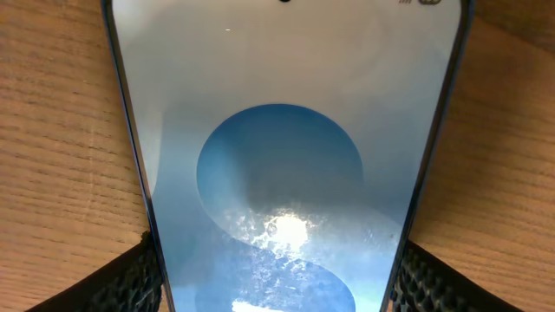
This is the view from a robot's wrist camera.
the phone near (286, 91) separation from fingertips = 5.7 centimetres
